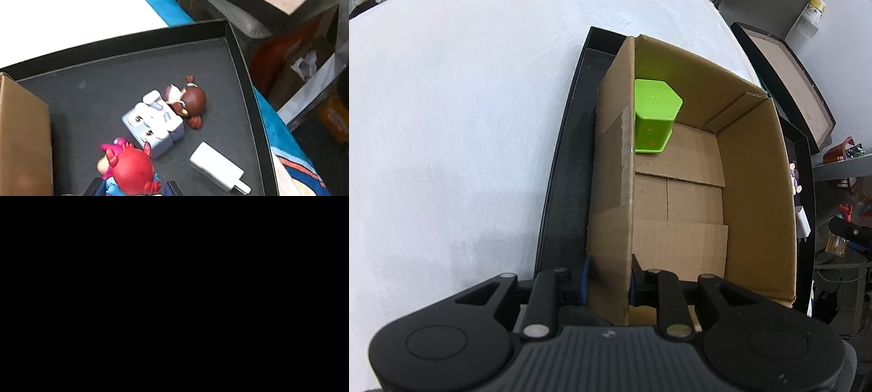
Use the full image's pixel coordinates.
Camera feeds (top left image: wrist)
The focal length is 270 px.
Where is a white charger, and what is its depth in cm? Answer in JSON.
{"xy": [216, 168], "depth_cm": 23.1}
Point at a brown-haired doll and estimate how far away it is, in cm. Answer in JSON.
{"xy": [190, 100], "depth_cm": 26.7}
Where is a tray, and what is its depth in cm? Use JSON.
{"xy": [247, 84], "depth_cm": 26.9}
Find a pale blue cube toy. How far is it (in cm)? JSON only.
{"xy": [151, 126], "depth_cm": 25.4}
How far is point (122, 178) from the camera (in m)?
0.126
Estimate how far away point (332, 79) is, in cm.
46.7
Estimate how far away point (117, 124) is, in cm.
30.6
